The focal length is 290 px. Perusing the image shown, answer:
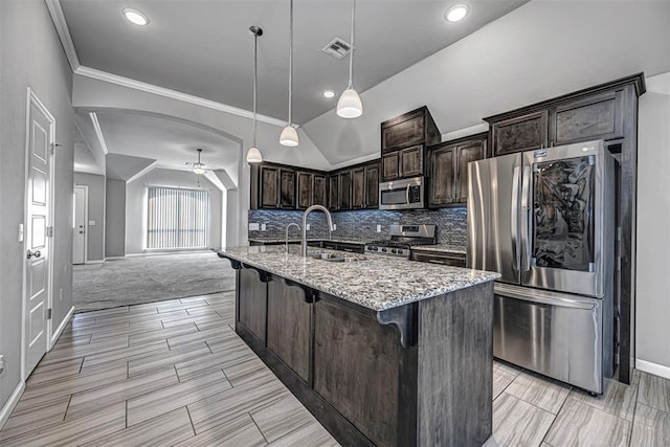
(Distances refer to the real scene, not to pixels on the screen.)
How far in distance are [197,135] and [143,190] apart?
5.64 m

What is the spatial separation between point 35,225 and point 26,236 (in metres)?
0.24

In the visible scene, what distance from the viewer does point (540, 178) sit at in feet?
7.79

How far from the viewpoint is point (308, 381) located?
191 centimetres

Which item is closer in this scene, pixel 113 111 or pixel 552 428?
pixel 552 428

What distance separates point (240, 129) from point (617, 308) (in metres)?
5.09

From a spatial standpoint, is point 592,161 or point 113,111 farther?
point 113,111

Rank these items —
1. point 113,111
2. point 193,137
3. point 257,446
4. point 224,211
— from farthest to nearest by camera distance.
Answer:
point 224,211 → point 193,137 → point 113,111 → point 257,446

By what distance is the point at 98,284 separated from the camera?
5.52 metres

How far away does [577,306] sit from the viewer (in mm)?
2162

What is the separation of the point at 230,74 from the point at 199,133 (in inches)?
102

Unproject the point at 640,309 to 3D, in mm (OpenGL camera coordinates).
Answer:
(2613, -735, -2467)

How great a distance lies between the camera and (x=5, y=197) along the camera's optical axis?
174 centimetres

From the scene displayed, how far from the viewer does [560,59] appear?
2578mm

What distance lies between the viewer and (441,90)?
3541mm

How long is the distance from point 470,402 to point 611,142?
234cm

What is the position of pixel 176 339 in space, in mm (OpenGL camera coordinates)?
(-1678, -1229, -3047)

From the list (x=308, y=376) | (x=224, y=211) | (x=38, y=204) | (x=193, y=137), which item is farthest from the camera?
(x=224, y=211)

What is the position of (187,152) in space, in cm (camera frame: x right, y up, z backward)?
(-381, 185, -747)

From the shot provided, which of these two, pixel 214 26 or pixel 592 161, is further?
pixel 214 26

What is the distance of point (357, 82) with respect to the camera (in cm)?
384

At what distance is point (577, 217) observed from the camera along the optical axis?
7.20ft

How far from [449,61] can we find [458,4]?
75 centimetres
